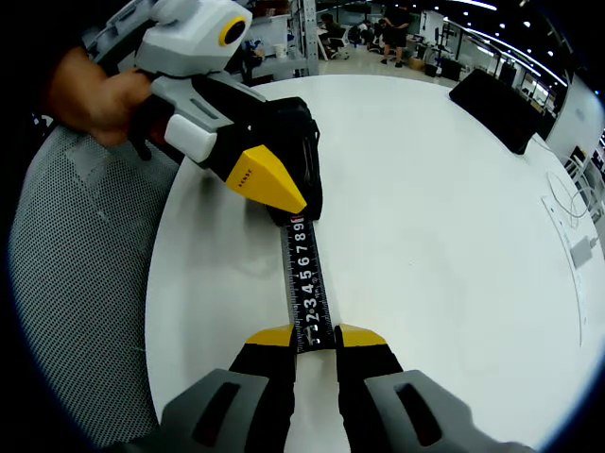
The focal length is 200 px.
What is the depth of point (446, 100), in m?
0.322
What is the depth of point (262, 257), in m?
0.156
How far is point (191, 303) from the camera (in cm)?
13.8
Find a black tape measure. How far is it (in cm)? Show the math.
Pixel: (307, 299)
Edge pixels: (288, 286), (322, 280)
Span in the image = sqrt((322 - 288)^2 + (286 - 280)^2) = 35 px
Real span: about 2.3 cm
Distance from the camera = focal length * real span / span in the image = 200 * 2.3 / 35 = 13.1 cm
